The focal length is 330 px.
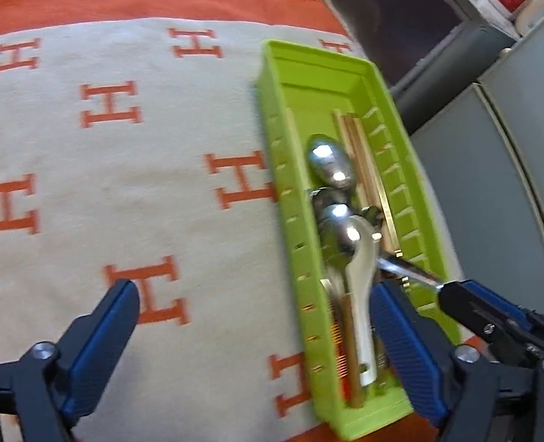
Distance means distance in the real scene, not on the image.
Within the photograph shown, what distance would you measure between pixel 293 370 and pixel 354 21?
827mm

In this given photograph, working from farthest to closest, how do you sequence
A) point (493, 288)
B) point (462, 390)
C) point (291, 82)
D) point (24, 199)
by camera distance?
point (493, 288) > point (291, 82) > point (24, 199) > point (462, 390)

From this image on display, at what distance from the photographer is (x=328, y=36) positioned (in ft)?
1.175

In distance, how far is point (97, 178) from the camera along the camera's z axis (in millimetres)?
206

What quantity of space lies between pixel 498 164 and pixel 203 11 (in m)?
0.563

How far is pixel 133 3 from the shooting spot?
270 mm

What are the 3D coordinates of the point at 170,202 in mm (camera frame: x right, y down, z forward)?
(-70, -12, 221)

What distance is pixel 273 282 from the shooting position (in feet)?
0.752

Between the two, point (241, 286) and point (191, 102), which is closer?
point (241, 286)

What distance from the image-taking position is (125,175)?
0.214 metres

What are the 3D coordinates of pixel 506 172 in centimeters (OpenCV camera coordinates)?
(44.2, -8.0, 50.8)

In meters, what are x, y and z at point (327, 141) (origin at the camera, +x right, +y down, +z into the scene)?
(0.047, -0.067, 0.275)

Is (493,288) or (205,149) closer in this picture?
(205,149)

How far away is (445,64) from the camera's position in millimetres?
565

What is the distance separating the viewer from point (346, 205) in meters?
0.249

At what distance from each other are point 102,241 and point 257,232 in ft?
0.352

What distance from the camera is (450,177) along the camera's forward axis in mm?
631

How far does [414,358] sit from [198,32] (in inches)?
12.66

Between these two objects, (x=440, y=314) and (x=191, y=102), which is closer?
(x=440, y=314)

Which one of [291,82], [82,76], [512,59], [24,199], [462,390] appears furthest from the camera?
[512,59]

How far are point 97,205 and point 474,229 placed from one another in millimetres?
662

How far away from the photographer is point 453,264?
0.304m
